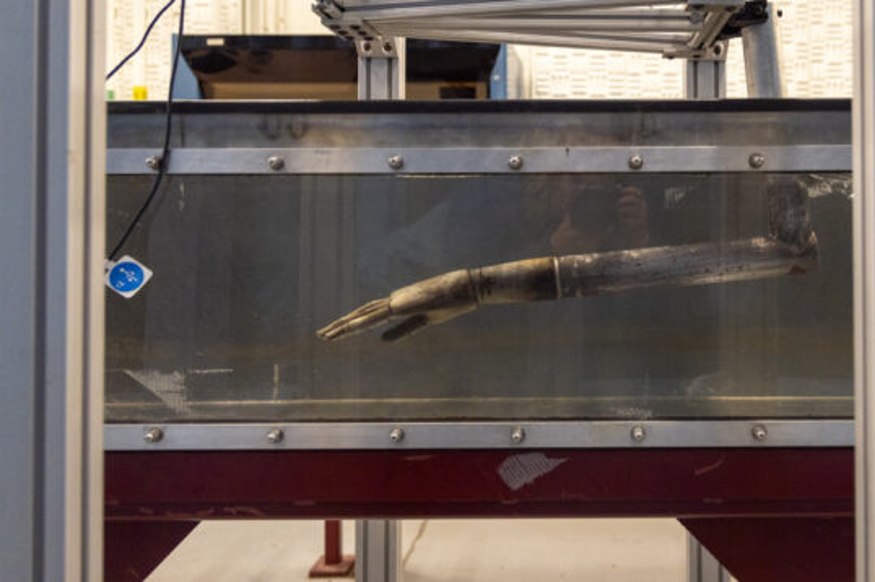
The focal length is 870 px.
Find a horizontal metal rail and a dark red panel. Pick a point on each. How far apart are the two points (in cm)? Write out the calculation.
Horizontal metal rail: at (495, 433), depth: about 101.4 cm
Dark red panel: at (483, 482), depth: about 101.0 cm
Difference in the image plane: about 5.8 cm
Depth difference = 101.4 - 101.0 = 0.4 cm
Straight-line distance = sqrt(difference in the image plane^2 + depth difference^2) = sqrt(5.8^2 + 0.4^2) = 5.8 cm
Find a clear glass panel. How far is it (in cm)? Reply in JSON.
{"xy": [477, 356], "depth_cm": 105.0}
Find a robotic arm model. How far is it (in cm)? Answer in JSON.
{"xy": [600, 272], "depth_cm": 102.8}
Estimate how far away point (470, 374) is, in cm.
104.9
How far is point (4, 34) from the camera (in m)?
0.644
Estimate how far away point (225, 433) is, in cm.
100.9
